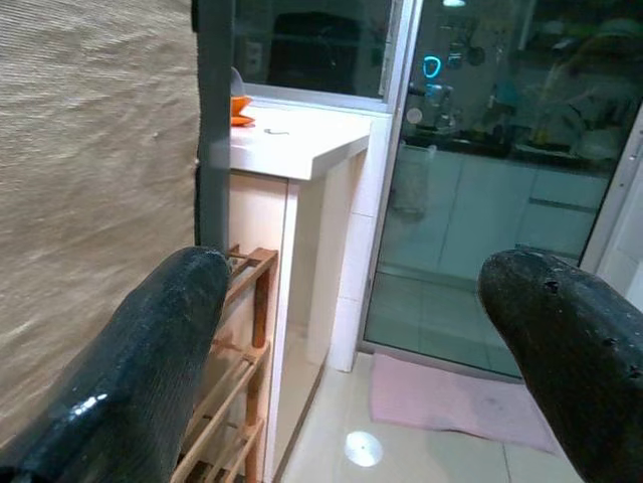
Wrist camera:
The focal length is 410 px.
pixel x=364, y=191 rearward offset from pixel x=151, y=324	101 centimetres.
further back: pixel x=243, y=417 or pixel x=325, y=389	Pixel x=325, y=389.
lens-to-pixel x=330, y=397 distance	117 centimetres.
